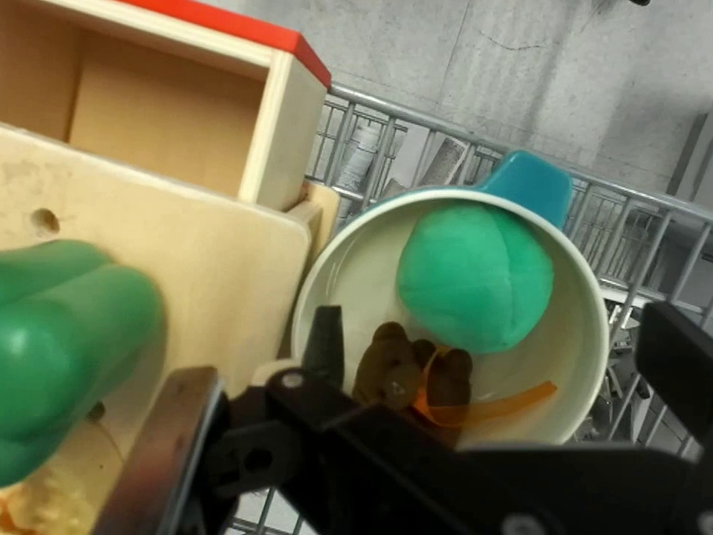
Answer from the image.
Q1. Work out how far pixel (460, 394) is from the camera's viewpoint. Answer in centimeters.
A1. Close to 25.5 centimeters.

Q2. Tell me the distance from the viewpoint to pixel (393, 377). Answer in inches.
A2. The camera is 9.5 inches from pixel (393, 377).

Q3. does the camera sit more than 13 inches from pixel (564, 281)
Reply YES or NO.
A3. NO

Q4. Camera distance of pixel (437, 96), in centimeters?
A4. The depth is 92.4 centimeters.

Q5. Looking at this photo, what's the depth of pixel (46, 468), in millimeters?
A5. That's 154 millimeters.

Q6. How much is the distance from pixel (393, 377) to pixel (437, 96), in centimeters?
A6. roughly 77.2 centimeters

